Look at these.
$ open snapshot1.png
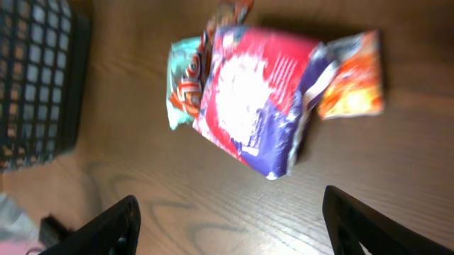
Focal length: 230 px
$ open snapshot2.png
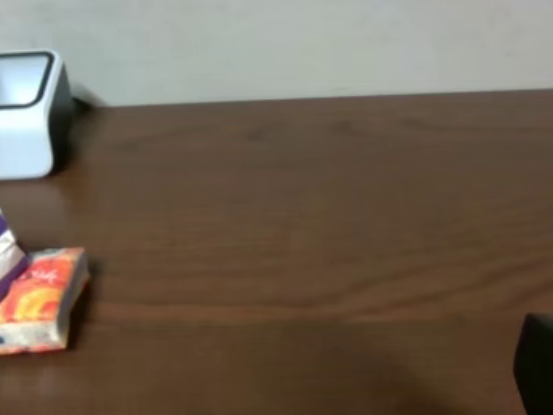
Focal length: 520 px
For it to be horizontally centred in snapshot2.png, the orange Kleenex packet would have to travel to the right.
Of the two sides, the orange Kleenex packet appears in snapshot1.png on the right.
